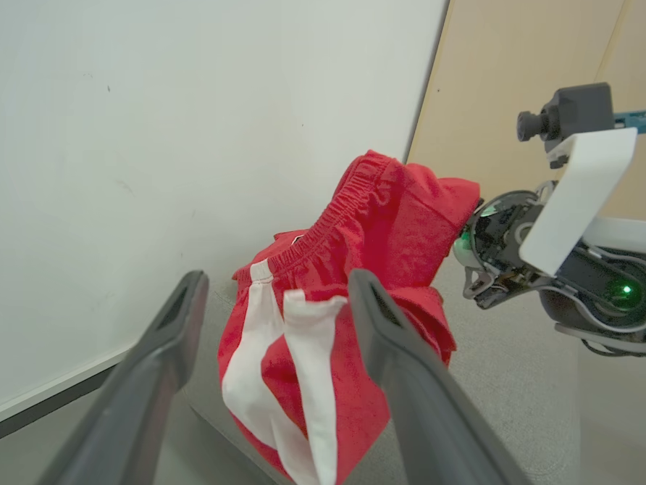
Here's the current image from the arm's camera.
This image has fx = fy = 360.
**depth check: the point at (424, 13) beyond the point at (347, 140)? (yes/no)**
yes

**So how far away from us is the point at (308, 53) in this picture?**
93 centimeters

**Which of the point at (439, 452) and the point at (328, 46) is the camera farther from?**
the point at (328, 46)

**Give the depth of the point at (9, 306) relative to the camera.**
48 centimeters

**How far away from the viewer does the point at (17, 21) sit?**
39 centimeters

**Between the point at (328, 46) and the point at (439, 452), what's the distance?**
110 centimeters

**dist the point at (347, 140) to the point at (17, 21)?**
100 centimeters

